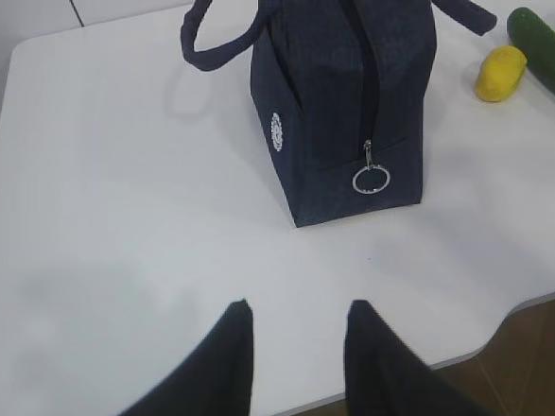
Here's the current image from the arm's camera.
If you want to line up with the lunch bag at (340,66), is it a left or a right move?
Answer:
Right, judging by the image.
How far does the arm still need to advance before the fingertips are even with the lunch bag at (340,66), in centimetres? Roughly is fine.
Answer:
Around 22cm forward.
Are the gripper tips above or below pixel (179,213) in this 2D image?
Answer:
In the 2D image, the gripper tips are below pixel (179,213).
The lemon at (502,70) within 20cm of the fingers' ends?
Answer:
no
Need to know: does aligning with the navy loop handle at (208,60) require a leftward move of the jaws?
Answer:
yes
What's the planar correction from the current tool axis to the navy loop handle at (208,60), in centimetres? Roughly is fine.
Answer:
Go 7cm left and 5cm up.
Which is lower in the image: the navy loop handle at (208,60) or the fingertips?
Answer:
The fingertips are lower in the image.
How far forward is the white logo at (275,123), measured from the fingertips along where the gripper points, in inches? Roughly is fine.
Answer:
Still 12in.
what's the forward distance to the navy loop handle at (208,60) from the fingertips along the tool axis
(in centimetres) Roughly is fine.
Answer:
Still 29cm.
